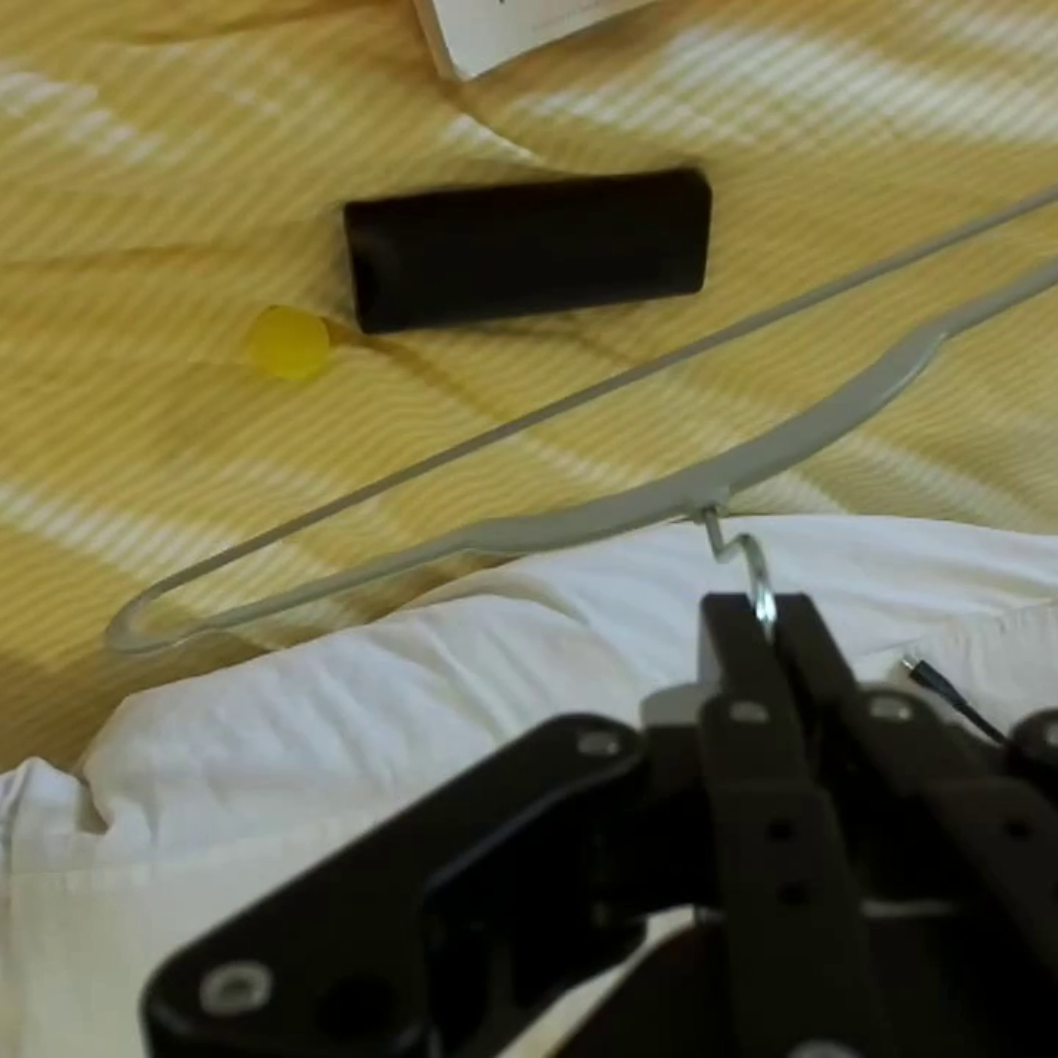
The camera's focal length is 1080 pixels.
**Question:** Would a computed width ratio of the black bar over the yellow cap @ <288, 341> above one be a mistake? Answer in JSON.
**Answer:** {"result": "no"}

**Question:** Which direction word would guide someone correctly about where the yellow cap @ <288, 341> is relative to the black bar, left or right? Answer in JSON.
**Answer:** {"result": "left"}

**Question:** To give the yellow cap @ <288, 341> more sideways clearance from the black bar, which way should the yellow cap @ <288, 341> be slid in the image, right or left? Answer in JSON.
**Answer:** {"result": "left"}

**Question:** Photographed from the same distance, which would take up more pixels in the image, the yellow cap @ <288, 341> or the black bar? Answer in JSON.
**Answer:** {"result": "the black bar"}

